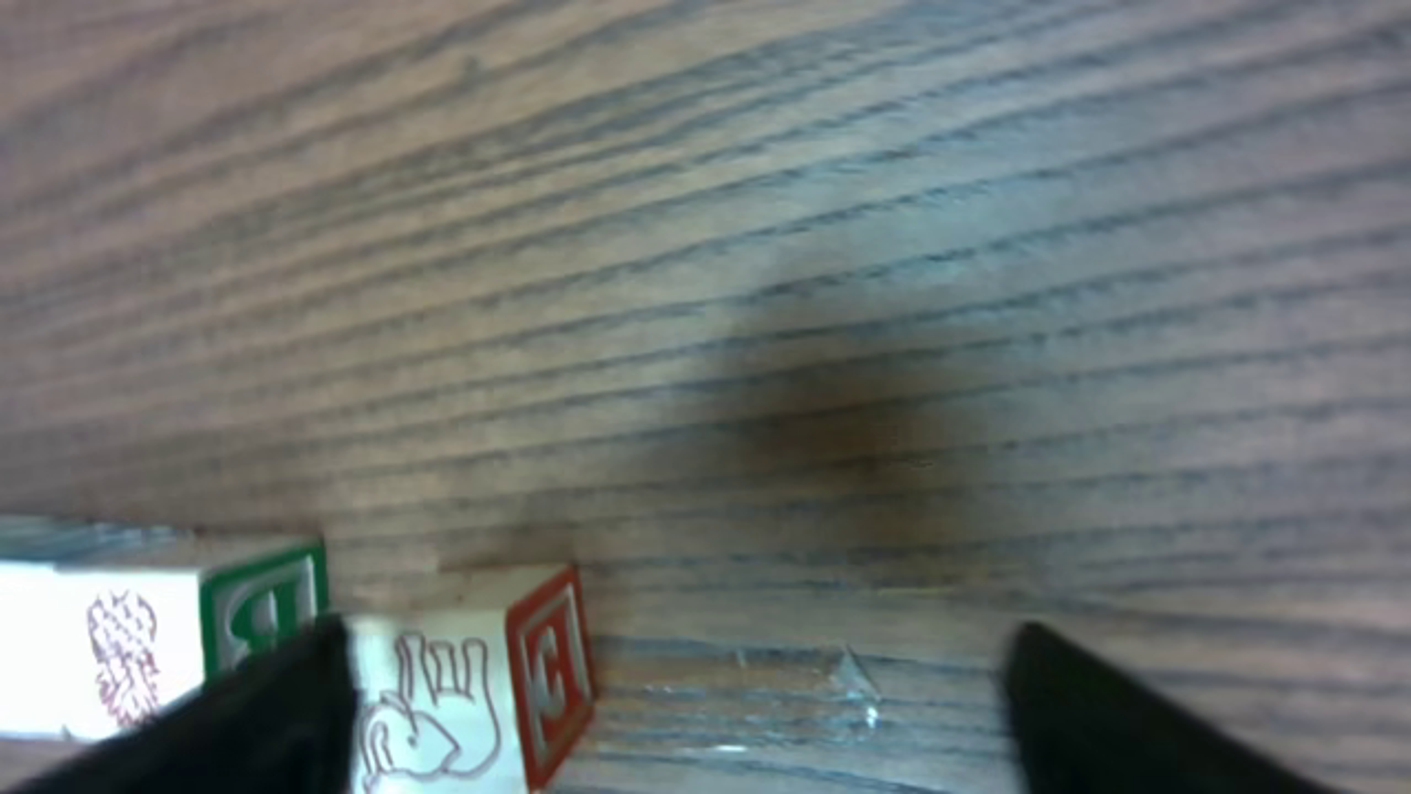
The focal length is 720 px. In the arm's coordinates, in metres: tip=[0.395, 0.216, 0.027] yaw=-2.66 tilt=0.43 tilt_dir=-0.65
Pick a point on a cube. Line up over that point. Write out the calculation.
Cube: at (139, 607)
Spot straight below the gripper: (735, 581)
Gap right in the picture ≈ -0.098 m
Gap up in the picture ≈ -0.003 m
Picture right, in the arm's axes = (cos(yaw), sin(yaw)) = (cos(-2.66), sin(-2.66)) = (-0.886, -0.463)
Picture up, in the arm's axes = (-sin(yaw), cos(yaw)) = (0.463, -0.886)
Move = gap right * picture right + gap up * picture up = -0.098 * (-0.886, -0.463) + (-0.003) * (0.463, -0.886) = (0.085, 0.048) m
New position = tip + move = (0.395, 0.216) + (0.085, 0.048) = (0.480, 0.264) m
Length of the move = sqrt(0.085^2 + 0.048^2) = 0.098 m
Lined up already (within 0.02 m)? 0.098 >= 0.02, so no
